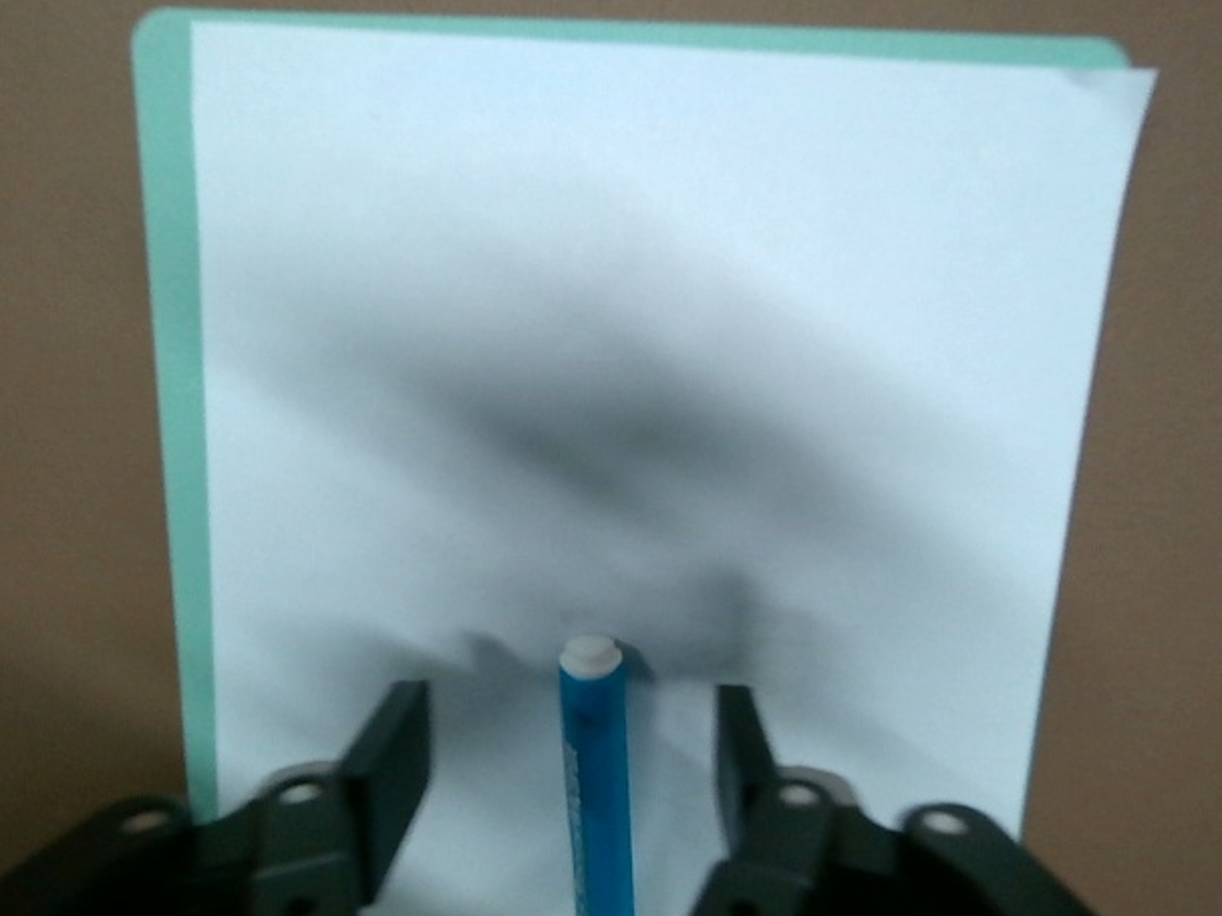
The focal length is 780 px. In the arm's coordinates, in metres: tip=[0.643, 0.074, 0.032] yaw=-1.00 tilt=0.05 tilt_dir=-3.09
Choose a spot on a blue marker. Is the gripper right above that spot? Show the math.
Blue marker: at (594, 731)
Where the gripper would land: (585, 677)
Gap right in the image ≈ 0.002 m
Gap up in the image ≈ -0.014 m
Image right, in the arm's axes = (cos(yaw), sin(yaw)) = (cos(-1.00), sin(-1.00)) = (0.540, -0.841)
Image up, in the arm's axes = (-sin(yaw), cos(yaw)) = (0.841, 0.540)
Move = gap right × image right + gap up × image up = 0.002 × (0.540, -0.841) + (-0.014) × (0.841, 0.540) = (-0.011, -0.009) m
Target = tip + move = (0.643, 0.074) + (-0.011, -0.009) = (0.632, 0.065) m
Length of the move = √((-0.011)² + (-0.009)²) = 0.014 m
Lined up (within 0.02 m)? 0.014 < 0.02, so yes
